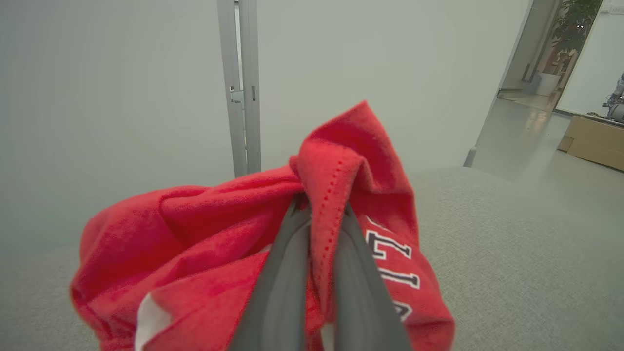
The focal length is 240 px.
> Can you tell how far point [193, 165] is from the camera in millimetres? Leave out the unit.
570
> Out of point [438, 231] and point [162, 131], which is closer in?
point [438, 231]
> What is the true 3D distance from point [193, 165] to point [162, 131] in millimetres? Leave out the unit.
103
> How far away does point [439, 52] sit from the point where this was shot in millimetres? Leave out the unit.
750
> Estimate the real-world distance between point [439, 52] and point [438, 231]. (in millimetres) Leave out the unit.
650
